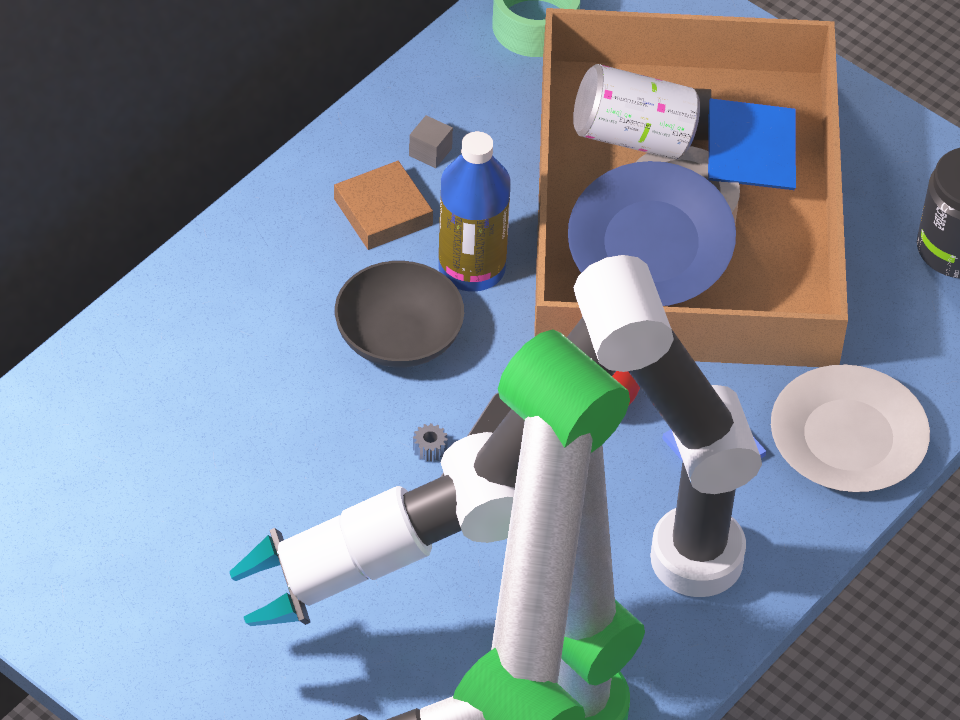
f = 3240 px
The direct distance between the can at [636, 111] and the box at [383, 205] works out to 0.27 meters.
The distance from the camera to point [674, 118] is 3.22 meters.
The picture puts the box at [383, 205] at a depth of 3.27 meters.
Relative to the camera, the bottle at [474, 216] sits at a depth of 3.14 meters.
